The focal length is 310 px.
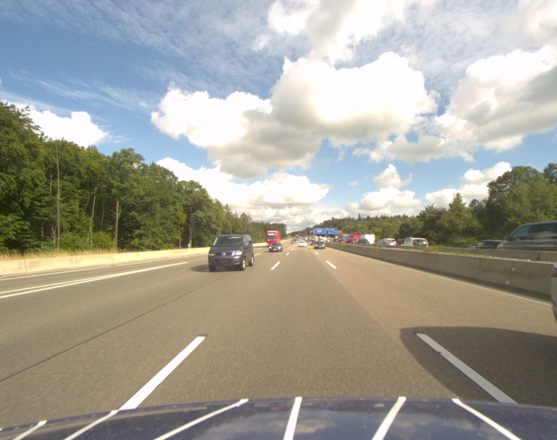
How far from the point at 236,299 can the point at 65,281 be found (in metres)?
10.6

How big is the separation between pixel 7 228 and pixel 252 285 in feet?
180

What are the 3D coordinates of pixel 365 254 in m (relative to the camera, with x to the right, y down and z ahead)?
(8.56, 3.39, 29.01)

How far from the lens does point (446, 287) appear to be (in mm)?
9723

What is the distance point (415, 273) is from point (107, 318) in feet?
39.3

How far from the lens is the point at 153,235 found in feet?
264

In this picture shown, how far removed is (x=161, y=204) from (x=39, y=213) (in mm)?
24233

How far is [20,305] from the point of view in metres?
9.07

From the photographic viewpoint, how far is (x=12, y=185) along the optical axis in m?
45.1

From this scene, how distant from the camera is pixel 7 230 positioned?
49.9m

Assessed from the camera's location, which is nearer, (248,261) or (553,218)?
(248,261)

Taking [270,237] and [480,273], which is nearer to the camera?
[480,273]

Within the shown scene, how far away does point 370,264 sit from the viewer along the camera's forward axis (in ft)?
63.2

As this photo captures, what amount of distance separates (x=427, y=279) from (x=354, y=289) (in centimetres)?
405

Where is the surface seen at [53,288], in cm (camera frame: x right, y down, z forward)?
(-880, 276, 1254)

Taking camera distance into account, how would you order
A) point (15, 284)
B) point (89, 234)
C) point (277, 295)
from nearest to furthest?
point (277, 295) → point (15, 284) → point (89, 234)

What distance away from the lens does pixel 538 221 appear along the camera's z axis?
4325 cm

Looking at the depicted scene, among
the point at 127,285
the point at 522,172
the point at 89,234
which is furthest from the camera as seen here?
the point at 522,172

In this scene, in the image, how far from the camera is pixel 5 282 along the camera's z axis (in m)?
15.2

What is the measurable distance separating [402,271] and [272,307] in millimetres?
9269

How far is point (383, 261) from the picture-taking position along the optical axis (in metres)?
21.0

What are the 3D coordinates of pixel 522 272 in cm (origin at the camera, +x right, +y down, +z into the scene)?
(330, 71, 386)

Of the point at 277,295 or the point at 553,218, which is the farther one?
the point at 553,218
